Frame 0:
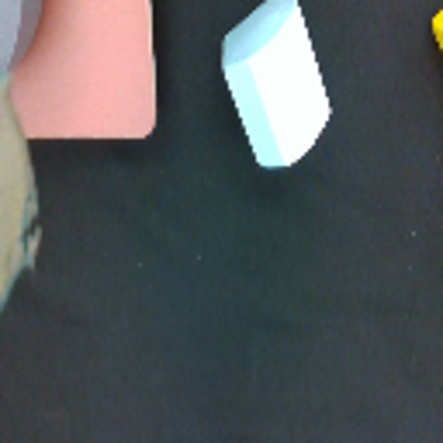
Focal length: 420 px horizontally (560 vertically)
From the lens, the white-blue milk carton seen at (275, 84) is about 0.233m away.
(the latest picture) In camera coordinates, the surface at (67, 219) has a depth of 0.314m.
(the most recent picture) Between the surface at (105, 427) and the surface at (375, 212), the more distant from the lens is the surface at (105, 427).
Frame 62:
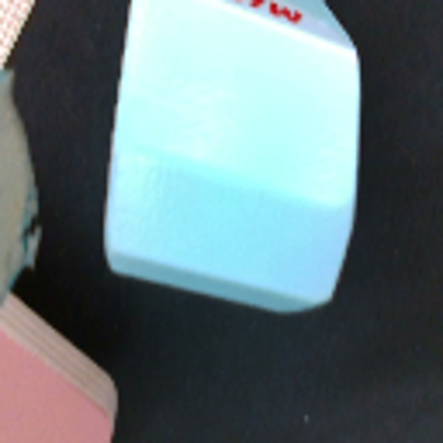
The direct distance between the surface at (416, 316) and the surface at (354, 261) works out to 0.029m.
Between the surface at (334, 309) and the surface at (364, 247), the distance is 0.021m.
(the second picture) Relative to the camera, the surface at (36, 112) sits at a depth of 0.130m.
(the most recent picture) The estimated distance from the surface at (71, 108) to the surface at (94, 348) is 0.070m.
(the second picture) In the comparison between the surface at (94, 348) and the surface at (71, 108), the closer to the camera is the surface at (71, 108).
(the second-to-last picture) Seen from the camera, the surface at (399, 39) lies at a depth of 0.278m.
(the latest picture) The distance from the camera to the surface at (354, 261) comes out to 0.144m.
